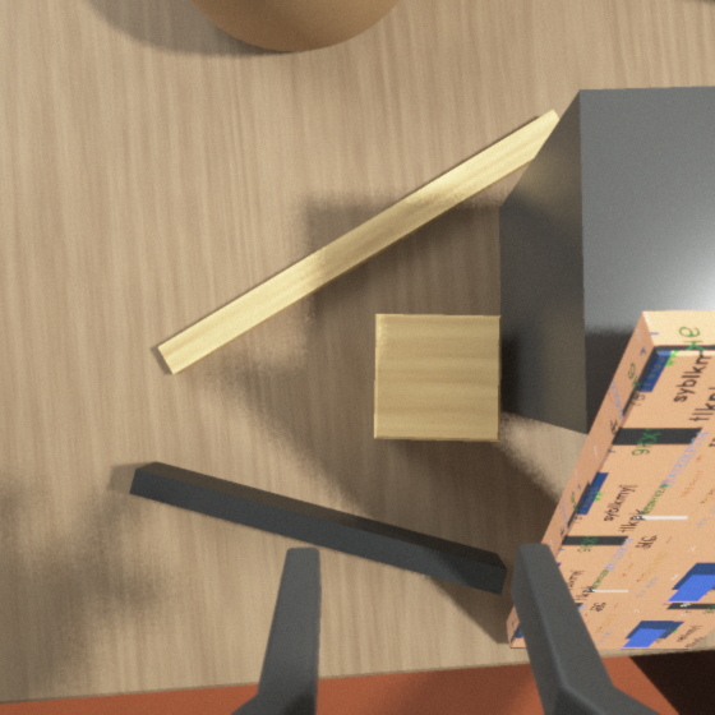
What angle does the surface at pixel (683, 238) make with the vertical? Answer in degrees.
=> 90
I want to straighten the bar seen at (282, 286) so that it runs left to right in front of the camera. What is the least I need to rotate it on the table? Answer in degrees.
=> 31
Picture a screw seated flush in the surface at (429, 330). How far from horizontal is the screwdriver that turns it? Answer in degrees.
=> 90
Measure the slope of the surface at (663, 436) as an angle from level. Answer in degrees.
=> 53
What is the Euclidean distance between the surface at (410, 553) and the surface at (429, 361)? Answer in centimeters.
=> 7.1
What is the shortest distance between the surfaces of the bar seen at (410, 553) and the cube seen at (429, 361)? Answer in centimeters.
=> 3.5
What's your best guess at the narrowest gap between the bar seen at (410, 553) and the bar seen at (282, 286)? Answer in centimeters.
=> 3.6
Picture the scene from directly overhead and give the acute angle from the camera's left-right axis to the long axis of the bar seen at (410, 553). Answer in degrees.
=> 15
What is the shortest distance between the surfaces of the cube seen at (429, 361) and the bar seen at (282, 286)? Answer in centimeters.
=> 2.3
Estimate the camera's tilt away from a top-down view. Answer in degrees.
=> 3
